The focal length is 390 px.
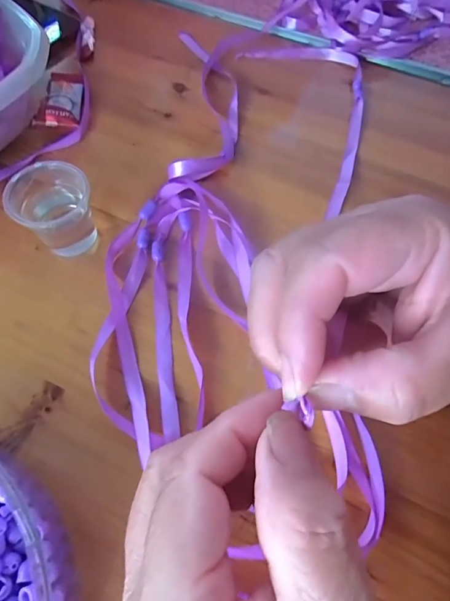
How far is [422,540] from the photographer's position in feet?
0.676

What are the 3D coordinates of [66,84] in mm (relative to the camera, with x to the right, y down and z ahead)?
(-143, -195, 349)

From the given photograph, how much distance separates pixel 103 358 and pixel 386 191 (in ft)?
0.825

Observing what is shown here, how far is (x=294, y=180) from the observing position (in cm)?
31.7

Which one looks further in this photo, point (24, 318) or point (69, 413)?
point (24, 318)

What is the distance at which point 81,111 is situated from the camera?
0.339m

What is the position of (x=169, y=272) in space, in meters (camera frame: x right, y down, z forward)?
(-0.039, -0.020, 0.277)

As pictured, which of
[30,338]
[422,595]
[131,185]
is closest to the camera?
[422,595]

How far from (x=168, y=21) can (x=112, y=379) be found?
0.389 meters

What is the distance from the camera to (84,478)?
21.5 cm

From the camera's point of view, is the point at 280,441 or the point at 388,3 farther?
the point at 388,3

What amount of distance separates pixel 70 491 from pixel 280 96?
1.181ft

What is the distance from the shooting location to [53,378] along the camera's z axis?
24.1cm

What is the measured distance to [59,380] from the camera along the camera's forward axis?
0.240m

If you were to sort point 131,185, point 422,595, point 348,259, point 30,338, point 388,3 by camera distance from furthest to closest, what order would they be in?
point 388,3
point 131,185
point 30,338
point 422,595
point 348,259

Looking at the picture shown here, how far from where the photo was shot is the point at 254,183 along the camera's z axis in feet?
1.027

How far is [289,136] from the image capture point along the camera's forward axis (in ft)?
1.115

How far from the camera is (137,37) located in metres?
0.396

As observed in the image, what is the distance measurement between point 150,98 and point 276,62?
13.1cm

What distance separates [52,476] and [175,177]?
0.698 ft

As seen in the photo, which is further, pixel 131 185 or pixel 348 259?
pixel 131 185

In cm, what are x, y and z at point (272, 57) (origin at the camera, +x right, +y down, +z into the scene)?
(4.7, -23.9, 38.2)

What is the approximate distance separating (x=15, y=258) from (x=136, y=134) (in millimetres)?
148
